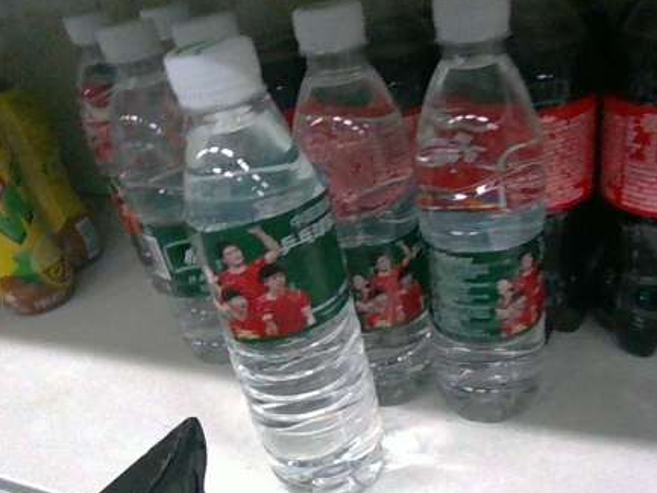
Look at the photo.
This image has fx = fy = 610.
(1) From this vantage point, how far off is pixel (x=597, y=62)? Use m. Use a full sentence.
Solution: The distance from the camera to pixel (x=597, y=62) is 0.307 m.
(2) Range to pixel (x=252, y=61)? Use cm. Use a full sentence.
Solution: Seen from the camera, pixel (x=252, y=61) lies at a depth of 22.6 cm.
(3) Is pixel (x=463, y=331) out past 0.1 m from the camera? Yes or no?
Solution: yes
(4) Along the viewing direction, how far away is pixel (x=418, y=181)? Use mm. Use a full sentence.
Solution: Along the camera's viewing axis, pixel (x=418, y=181) is 292 mm out.
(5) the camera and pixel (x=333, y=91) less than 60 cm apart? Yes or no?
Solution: yes
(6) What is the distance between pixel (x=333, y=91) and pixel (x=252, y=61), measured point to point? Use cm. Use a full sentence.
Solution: Measured point to point, pixel (x=333, y=91) and pixel (x=252, y=61) are 7.1 cm apart.
